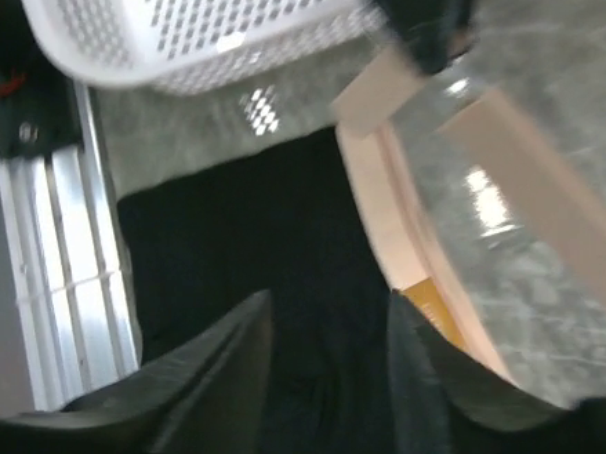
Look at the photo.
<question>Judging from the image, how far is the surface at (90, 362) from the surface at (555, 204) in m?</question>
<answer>Around 0.344 metres.</answer>
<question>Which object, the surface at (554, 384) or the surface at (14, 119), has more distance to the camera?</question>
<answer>The surface at (14, 119).</answer>
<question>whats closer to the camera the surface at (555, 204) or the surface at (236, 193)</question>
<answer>The surface at (555, 204).</answer>
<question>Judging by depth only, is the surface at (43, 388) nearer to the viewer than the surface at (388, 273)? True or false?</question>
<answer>False.</answer>
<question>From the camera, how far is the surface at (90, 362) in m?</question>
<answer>Around 0.410 metres.</answer>
